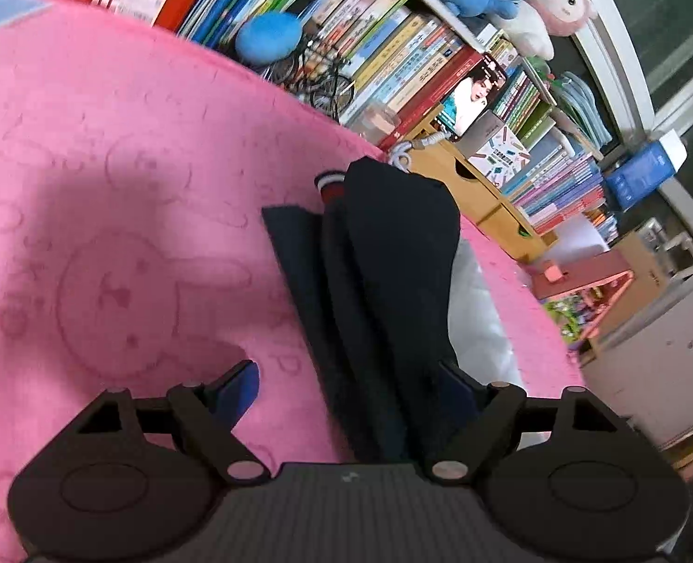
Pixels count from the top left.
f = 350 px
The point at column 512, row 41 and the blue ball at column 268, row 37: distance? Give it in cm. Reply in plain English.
They're about 40.3 cm apart.

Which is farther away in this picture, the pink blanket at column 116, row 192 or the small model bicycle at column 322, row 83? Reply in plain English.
The more distant is the small model bicycle.

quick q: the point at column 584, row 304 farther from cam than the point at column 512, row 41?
yep

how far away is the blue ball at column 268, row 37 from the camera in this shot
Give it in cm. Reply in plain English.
The depth is 31.3 cm.

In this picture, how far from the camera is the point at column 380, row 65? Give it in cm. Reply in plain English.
Estimated at 44.3 cm.

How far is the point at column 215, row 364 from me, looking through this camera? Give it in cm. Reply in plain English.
Its depth is about 14.7 cm.

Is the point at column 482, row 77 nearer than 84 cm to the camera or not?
yep

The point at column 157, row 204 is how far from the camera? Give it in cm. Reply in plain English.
That's 17.5 cm.

